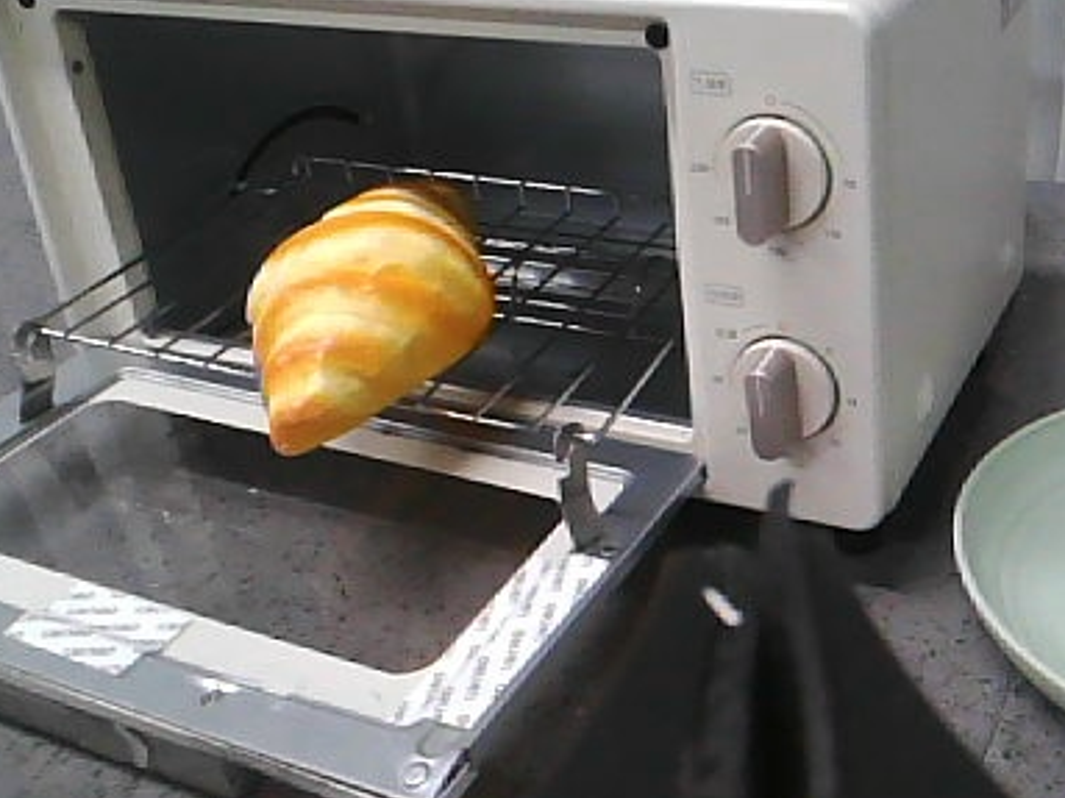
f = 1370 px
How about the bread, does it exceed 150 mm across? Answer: no
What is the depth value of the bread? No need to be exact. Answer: Roughly 443 mm.
